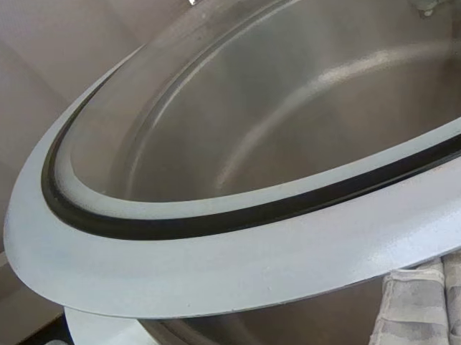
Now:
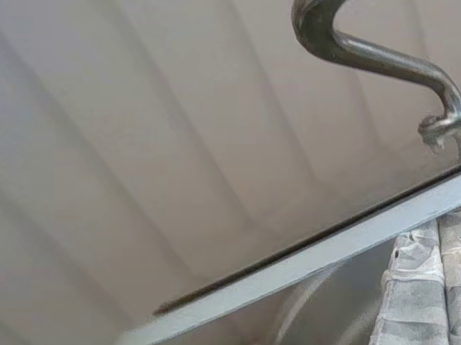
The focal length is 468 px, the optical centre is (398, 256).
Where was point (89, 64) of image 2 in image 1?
out of view
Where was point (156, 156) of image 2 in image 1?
out of view
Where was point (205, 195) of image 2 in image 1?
out of view
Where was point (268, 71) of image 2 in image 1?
out of view
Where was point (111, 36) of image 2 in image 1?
out of view
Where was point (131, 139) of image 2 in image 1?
out of view
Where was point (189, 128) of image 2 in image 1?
out of view
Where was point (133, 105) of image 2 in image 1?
out of view
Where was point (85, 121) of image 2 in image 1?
out of view
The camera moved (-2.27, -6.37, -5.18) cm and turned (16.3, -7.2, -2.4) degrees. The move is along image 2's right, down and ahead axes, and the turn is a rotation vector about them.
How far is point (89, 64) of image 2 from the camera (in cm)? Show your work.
Same point in image 1: out of view, so can't triangulate
Depth ≈ 36.2 cm
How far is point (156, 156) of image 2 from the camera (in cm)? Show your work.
Same point in image 1: out of view, so can't triangulate
Depth ≈ 41.4 cm
